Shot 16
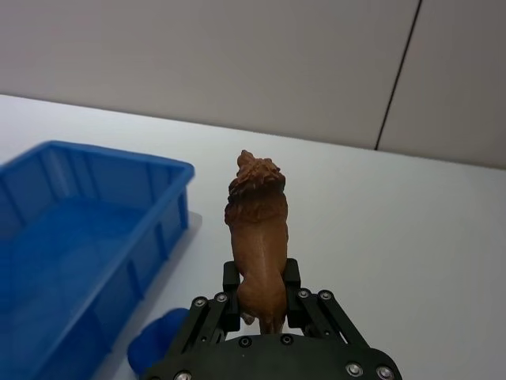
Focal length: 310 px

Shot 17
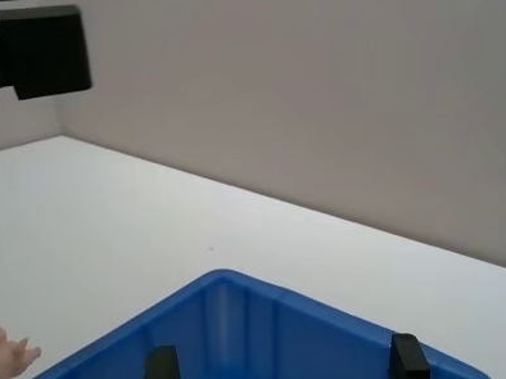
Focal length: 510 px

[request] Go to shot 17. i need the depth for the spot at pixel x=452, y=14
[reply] 427 mm
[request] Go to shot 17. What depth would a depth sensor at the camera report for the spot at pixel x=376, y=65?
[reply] 480 mm
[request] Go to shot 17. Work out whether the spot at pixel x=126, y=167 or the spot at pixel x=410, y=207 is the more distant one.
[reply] The spot at pixel x=126, y=167
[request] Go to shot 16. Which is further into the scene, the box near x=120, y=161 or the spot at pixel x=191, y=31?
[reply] The spot at pixel x=191, y=31
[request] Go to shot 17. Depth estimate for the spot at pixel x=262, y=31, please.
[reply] 544 mm
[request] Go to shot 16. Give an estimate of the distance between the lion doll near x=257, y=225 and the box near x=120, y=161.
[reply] 224 mm
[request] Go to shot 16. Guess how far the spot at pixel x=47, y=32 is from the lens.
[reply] 533 mm
